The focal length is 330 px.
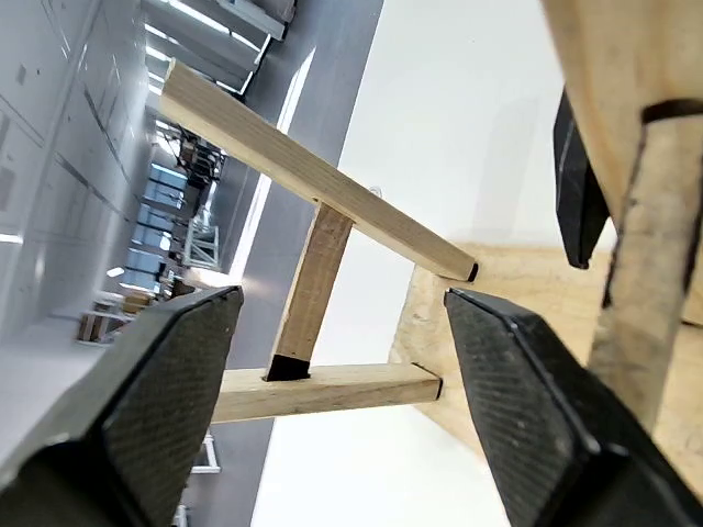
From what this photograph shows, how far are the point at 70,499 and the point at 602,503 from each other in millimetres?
85

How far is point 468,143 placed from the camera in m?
0.266

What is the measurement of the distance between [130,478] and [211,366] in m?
0.030

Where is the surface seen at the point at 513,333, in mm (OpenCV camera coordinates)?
(33, 11, 67)

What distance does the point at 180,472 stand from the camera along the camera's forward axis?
78 millimetres

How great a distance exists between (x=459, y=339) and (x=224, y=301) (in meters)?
0.067

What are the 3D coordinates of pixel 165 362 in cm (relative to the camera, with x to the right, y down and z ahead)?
(-3.7, 1.6, 6.6)

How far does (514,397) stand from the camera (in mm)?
67

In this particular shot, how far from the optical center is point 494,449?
77 millimetres

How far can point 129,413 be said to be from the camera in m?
0.058

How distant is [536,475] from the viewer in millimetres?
62

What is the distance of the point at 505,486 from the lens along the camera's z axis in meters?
0.073

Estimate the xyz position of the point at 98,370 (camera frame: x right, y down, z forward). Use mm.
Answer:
(-45, 16, 59)

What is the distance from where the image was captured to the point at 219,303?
87mm

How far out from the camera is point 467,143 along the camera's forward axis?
267 mm

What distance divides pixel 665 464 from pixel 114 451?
0.086 meters
